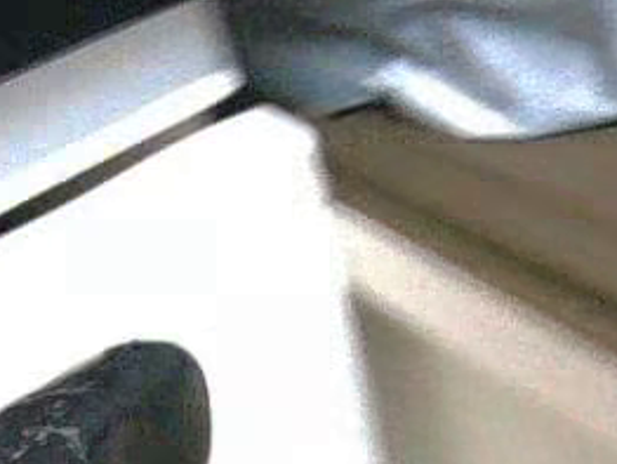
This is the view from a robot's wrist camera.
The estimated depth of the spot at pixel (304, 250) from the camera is 24.5cm.
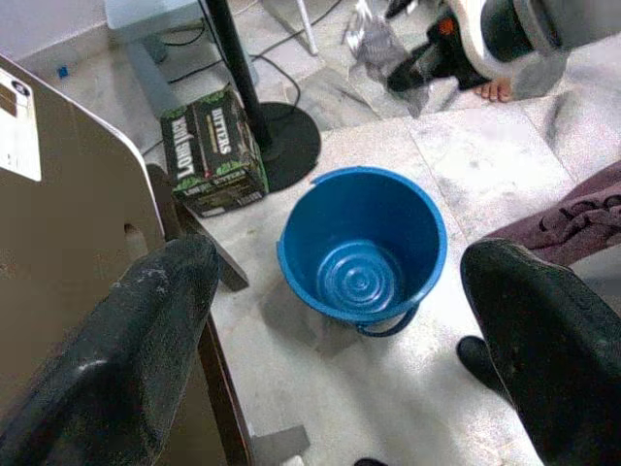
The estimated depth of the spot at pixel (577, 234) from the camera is 58.5cm.
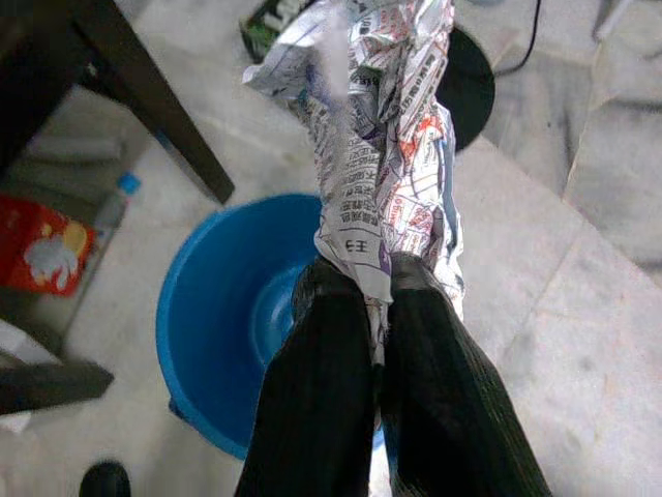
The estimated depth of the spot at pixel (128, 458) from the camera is 59.6cm.
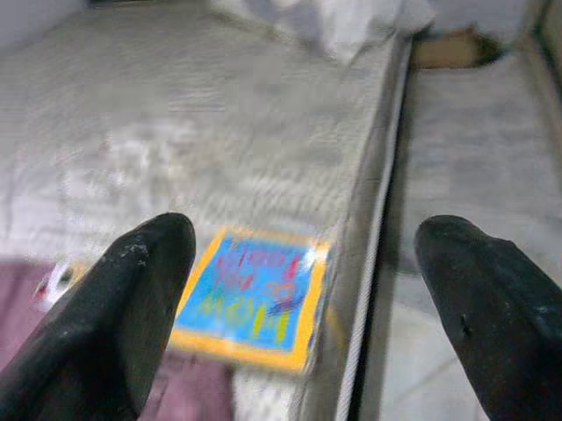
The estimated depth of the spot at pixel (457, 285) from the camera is 8.1cm.
